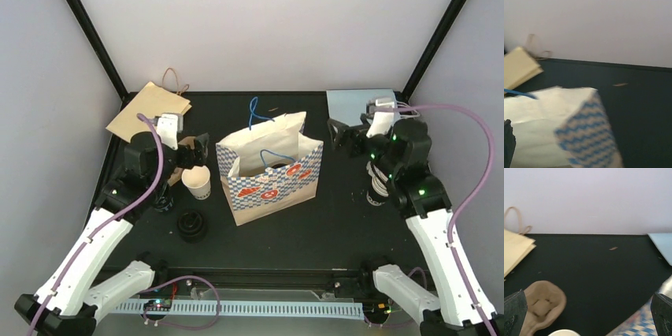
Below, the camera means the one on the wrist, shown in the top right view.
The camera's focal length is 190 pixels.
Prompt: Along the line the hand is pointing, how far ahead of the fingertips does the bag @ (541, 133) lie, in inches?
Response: Estimated 6.4 in.

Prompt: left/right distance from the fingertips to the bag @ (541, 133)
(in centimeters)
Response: Around 9.9 cm to the left.

